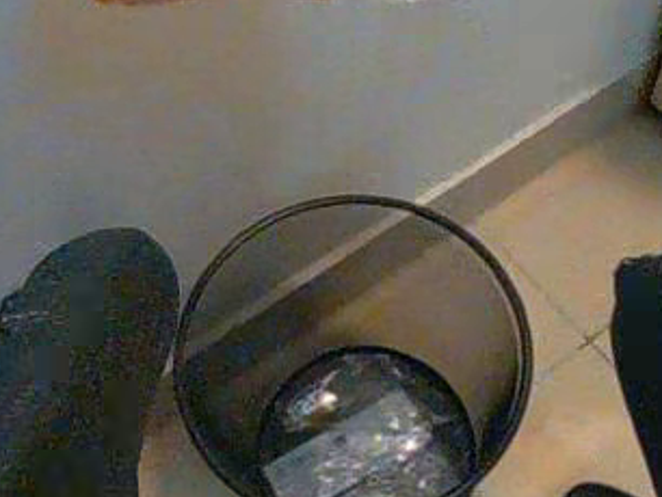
[request] Let me know the depth of the surface at x=632, y=22. Answer in a sentence.
[reply] The distance from the camera to the surface at x=632, y=22 is 35.8 inches.
[request] If I'm looking through this camera, how far away is the surface at x=427, y=409? Answer in a sentence.
[reply] Looking through the camera, the surface at x=427, y=409 is about 33.3 inches away.
[request] So how far away from us is the surface at x=507, y=137 in this picture? Answer in a sentence.
[reply] Relative to the camera, the surface at x=507, y=137 sits at a depth of 36.5 inches.
[request] So how far away from us is the surface at x=94, y=344 in this picture? Answer in a sentence.
[reply] From the viewpoint of this photo, the surface at x=94, y=344 is 3.0 inches away.
[request] What depth would a depth sensor at the camera report for the surface at x=327, y=312? Answer in a sentence.
[reply] The estimated depth of the surface at x=327, y=312 from the camera is 34.5 inches.
